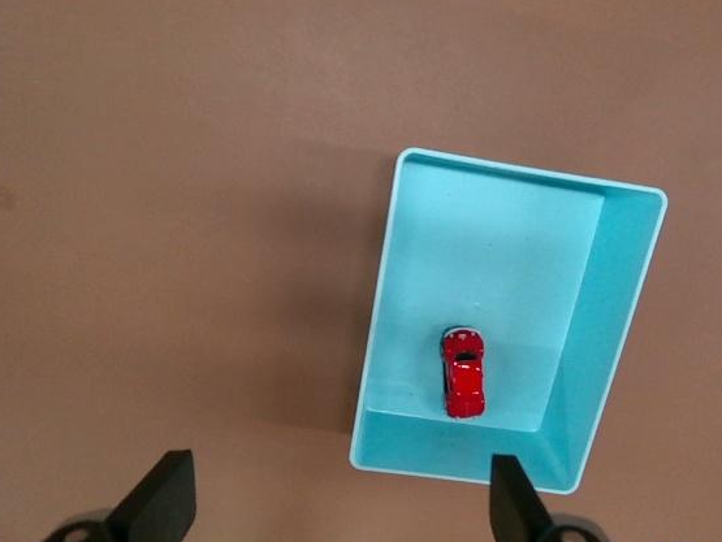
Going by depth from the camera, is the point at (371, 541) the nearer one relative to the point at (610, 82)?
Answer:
no
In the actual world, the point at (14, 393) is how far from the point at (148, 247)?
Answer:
0.252 m
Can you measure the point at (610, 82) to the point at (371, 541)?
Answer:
0.613 m
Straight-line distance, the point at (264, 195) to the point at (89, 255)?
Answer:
0.207 m
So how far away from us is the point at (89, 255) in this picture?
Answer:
0.561 m
